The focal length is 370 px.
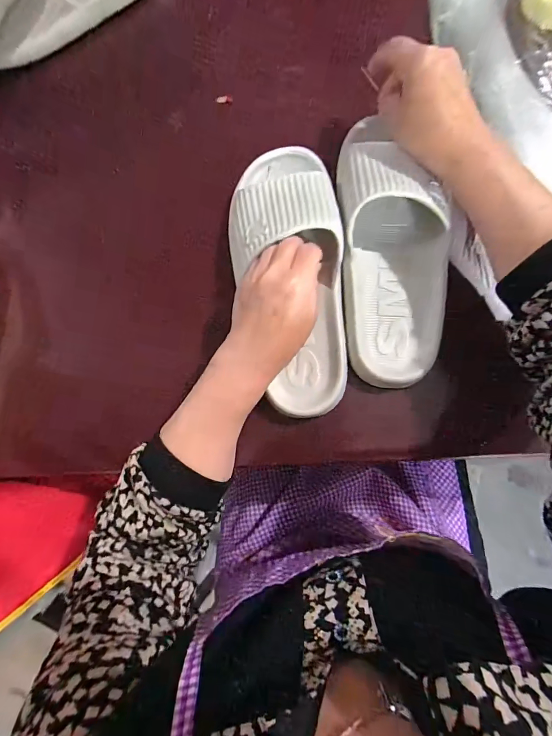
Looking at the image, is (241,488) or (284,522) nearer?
(284,522)

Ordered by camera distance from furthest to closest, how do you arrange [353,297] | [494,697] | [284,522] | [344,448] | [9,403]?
[344,448] → [284,522] → [9,403] → [353,297] → [494,697]

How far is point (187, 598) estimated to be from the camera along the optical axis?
32.6 centimetres

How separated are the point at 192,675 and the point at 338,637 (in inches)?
3.80

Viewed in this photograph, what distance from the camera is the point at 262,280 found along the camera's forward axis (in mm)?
307

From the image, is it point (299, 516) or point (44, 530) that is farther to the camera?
point (299, 516)

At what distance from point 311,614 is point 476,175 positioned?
0.357 metres

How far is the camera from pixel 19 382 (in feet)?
1.399

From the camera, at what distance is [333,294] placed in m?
0.361

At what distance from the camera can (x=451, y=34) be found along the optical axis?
1.285ft

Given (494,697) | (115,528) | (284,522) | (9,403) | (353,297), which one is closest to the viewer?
(494,697)

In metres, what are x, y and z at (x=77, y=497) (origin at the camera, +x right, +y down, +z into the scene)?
(-0.256, 0.167, 0.476)

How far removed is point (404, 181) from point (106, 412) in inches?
17.92

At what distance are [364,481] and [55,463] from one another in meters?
0.438

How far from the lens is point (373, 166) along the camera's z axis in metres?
0.340

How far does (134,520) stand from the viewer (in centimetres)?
31.0

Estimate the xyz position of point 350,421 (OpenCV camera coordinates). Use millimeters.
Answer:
(125, 89, 616)

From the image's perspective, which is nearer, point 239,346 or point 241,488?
point 239,346

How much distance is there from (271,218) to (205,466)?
23.1 cm

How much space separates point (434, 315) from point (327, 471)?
1.108ft

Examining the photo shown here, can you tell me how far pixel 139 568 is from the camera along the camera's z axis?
29.4cm

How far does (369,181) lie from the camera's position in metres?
0.328

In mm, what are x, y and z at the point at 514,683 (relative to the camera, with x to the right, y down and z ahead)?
(109, 144, 169)
